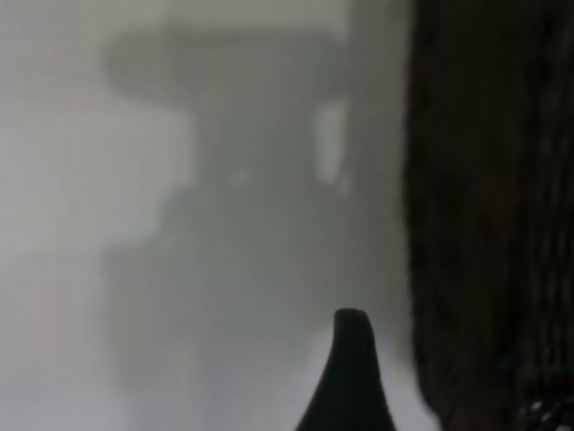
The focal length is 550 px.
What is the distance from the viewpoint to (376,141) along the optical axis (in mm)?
235

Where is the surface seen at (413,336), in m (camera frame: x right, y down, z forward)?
(0.055, 0.052, 0.253)

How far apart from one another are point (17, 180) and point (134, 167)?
4.5cm

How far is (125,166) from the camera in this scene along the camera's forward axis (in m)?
0.22

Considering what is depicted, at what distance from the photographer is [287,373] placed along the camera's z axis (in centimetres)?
24.9

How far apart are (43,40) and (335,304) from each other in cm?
16.0

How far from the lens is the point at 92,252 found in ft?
0.75

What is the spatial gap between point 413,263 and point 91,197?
0.14m

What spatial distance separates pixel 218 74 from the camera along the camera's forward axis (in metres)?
0.22

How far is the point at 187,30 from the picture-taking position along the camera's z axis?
21.8 cm

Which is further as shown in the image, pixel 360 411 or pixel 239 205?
pixel 239 205

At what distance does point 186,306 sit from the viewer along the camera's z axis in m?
0.24

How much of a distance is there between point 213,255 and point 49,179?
72 mm

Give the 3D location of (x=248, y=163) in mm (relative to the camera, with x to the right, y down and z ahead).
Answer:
(-19, -24, 230)

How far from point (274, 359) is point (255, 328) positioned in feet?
0.06

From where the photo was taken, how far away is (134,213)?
0.748 feet

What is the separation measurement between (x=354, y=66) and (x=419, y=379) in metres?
0.14

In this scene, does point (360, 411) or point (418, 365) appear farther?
point (418, 365)

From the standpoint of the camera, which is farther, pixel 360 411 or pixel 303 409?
pixel 303 409

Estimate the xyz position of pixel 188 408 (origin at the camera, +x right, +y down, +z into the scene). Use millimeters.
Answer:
(-46, 83, 245)

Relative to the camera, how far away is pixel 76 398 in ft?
0.78
